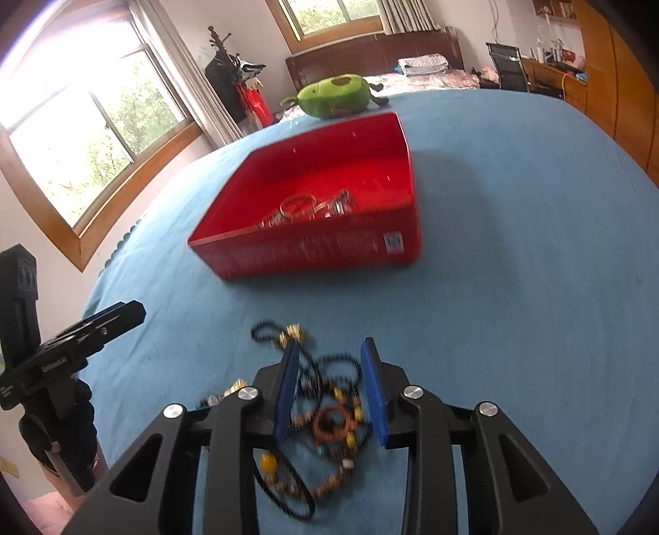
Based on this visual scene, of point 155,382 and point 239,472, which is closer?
point 239,472

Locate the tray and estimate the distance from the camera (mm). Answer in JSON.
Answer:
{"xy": [313, 247], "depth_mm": 225}

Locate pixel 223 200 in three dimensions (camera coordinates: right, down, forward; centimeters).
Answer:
(-14.9, -11.4, 32.2)

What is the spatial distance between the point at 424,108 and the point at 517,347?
51.4 centimetres

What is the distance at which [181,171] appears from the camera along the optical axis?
0.86m

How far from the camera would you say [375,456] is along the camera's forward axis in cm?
14.4

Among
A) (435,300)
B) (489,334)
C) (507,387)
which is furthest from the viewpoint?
(435,300)

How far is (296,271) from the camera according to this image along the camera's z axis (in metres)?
0.26

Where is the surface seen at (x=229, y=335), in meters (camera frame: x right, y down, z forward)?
(-0.106, 0.058, 0.250)

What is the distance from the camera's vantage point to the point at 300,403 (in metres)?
0.18

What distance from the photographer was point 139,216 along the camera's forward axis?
4.151ft

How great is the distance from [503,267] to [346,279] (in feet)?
0.49

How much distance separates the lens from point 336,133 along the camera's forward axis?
340 millimetres

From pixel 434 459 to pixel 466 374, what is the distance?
13.1 cm

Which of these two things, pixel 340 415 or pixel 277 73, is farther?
pixel 277 73

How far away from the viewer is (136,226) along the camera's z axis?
25.77 inches

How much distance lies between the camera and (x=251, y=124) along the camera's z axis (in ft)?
6.75

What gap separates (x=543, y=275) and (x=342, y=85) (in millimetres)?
570
